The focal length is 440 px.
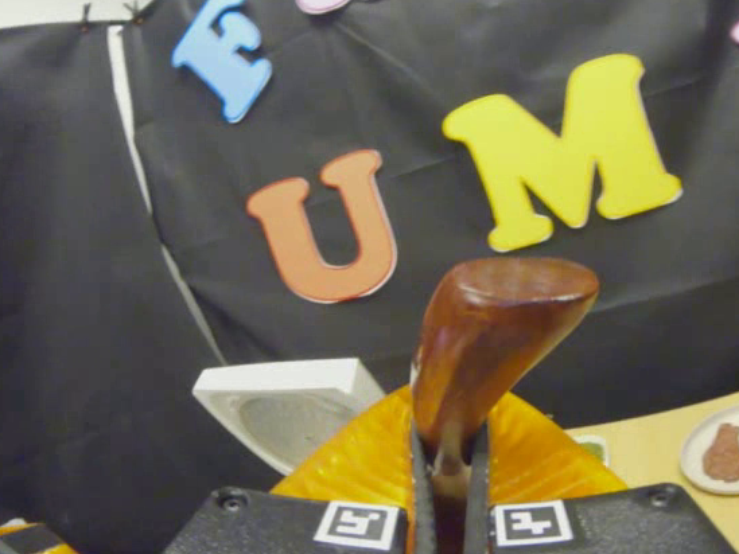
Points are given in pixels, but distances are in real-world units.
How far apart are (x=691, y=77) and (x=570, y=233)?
385mm

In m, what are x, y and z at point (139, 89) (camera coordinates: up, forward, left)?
(0.472, 0.842, 0.578)

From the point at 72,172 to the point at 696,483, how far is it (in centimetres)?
135.1

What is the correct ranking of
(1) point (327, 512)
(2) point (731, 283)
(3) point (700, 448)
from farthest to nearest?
(2) point (731, 283), (3) point (700, 448), (1) point (327, 512)

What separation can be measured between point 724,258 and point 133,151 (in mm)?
1239

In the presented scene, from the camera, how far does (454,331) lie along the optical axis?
0.080 meters

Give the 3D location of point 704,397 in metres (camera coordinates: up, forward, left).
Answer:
(-0.303, 0.631, -0.629)

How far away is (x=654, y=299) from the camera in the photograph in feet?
2.076

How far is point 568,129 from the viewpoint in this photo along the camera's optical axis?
0.619 m

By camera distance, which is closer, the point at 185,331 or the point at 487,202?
the point at 487,202

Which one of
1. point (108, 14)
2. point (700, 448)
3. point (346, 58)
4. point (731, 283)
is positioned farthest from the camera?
point (108, 14)

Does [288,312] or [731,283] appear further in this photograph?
[288,312]

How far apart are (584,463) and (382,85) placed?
2.525 feet

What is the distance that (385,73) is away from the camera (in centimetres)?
70.2

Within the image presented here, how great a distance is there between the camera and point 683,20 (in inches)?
18.12

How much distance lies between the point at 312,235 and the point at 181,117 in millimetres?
434

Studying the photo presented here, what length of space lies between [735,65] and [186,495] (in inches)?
67.59

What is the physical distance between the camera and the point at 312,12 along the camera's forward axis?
0.711 meters

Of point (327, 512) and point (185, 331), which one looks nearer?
point (327, 512)

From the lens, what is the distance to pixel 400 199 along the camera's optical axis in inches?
30.33

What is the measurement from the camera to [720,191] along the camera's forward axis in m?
0.530

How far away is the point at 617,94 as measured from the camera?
0.564m

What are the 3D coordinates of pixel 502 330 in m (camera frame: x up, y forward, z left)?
(-0.011, 0.075, -0.023)
